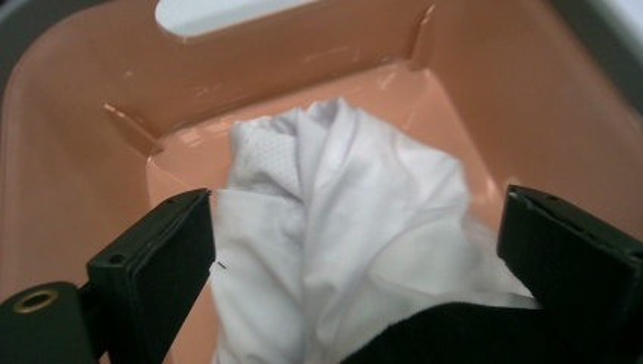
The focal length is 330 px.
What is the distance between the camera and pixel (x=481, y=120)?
0.163 meters

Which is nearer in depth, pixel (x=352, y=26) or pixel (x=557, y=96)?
Pixel (x=557, y=96)

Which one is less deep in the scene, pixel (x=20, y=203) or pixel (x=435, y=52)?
Pixel (x=20, y=203)

